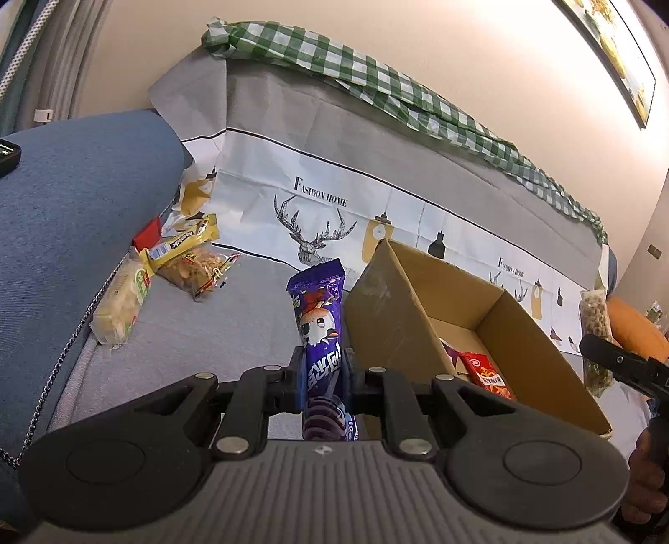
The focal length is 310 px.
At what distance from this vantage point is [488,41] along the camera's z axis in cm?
64.9

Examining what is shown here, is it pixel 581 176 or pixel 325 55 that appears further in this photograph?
pixel 581 176

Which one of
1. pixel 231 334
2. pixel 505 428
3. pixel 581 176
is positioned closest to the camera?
pixel 505 428

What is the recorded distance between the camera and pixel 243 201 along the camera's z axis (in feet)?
1.929

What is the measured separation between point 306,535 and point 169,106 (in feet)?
2.036

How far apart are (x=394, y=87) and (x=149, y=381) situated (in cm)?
70.2

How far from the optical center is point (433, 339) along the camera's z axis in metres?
0.254

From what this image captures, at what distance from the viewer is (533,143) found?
823 millimetres

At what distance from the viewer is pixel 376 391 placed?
9.7 centimetres

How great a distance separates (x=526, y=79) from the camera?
715 millimetres

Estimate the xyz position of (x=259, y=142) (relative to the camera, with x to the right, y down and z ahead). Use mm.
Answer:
(-129, -267, 555)

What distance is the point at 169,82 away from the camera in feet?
1.490

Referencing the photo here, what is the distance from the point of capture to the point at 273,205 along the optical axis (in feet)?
1.982

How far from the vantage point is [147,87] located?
2.004 ft

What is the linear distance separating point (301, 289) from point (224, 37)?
567 millimetres

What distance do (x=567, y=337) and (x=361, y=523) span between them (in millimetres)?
1185

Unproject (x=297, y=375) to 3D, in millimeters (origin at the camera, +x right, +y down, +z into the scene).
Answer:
(-10, 34, 106)

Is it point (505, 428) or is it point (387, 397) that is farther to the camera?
point (387, 397)

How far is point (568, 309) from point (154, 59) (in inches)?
61.50

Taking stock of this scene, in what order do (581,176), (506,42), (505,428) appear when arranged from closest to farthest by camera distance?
1. (505,428)
2. (506,42)
3. (581,176)

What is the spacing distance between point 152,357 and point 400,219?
0.585 m

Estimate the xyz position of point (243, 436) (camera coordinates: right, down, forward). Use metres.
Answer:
(-0.019, 0.036, 0.063)

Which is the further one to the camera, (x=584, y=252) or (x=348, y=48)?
(x=584, y=252)
